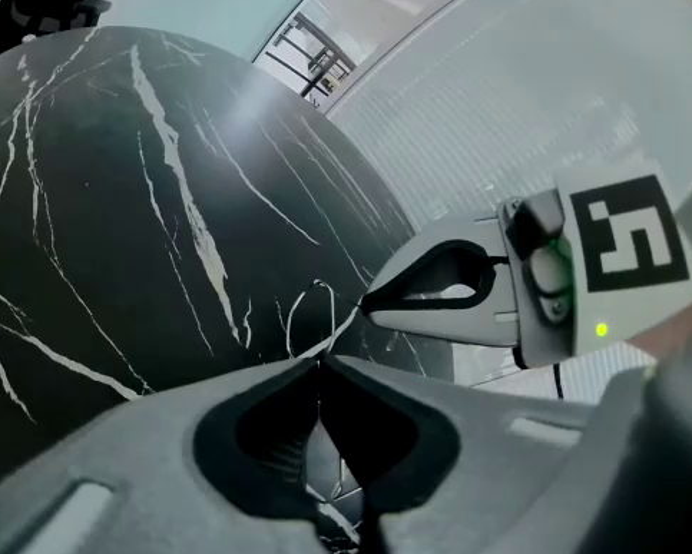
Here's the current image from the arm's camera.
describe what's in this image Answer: Two grey grippers with black-lined jaws, one with a black-and-white square marker, meet at a thin looped strand over a dark round table with white veins.
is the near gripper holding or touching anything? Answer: Its closed tips seem to be pinching a thin, light-coloured strand.
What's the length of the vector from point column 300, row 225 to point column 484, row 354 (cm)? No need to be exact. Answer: 68
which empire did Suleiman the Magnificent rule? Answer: The Ottoman Empire
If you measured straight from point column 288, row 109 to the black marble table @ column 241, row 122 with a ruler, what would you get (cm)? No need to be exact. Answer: 19
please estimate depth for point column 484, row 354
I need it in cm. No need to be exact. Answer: 61
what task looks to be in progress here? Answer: Two grippers seem to be handling a thin string or wire together, maybe tying or looping it.
